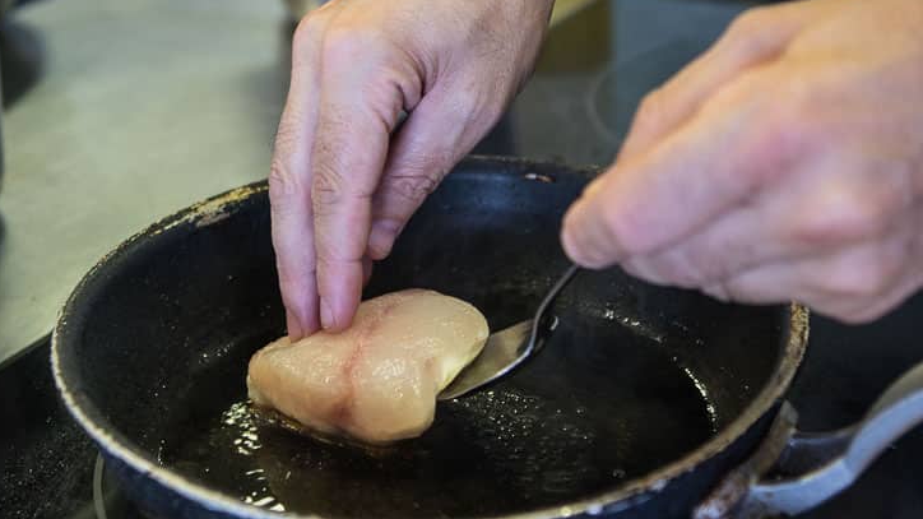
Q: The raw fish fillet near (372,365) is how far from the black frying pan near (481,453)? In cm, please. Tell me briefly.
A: Looks like 5.3 cm.
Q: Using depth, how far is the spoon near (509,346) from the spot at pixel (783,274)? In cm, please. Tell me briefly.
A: Somewhere around 17.8 cm.
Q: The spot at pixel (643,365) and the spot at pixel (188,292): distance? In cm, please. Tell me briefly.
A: Straight line: 18.5 cm.
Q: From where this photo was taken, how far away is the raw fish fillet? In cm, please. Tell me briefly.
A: Looks like 90.8 cm.
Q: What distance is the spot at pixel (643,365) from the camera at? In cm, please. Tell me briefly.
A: 95.0 cm from the camera.
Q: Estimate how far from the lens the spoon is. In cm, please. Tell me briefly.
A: Roughly 94.8 cm from the viewpoint.
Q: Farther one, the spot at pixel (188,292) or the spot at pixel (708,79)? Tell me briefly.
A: the spot at pixel (188,292)
